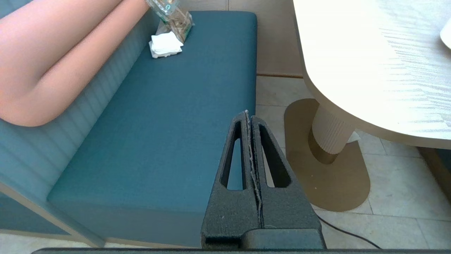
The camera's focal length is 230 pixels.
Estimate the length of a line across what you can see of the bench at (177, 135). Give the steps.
Real size ≈ 128.7 cm
Opposite edges: (111, 238), (255, 16)
Size in pixels = √((255 - 111)² + (238 - 16)²) = 265 px
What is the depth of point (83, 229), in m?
0.755
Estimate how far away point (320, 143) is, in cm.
110.7
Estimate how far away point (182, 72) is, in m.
0.952
